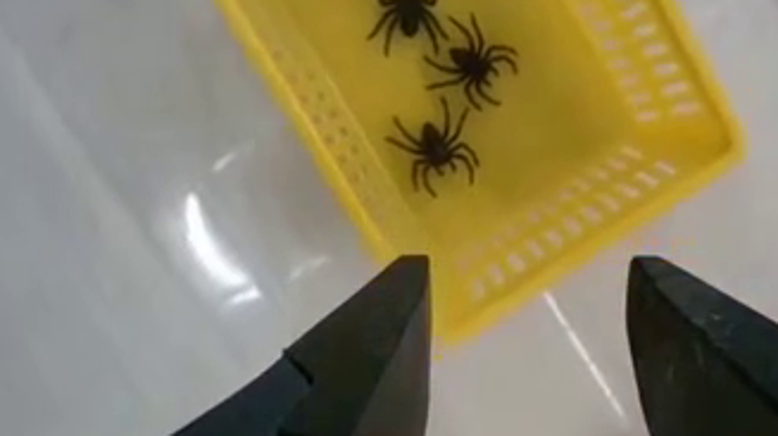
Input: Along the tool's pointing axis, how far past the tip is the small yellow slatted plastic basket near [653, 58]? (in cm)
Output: Around 15.1 cm forward.
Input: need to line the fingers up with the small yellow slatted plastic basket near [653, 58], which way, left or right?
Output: Right for the small yellow slatted plastic basket near [653, 58].
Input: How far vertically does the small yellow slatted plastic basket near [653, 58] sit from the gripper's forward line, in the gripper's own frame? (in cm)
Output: 0.2 cm up in the wrist view.
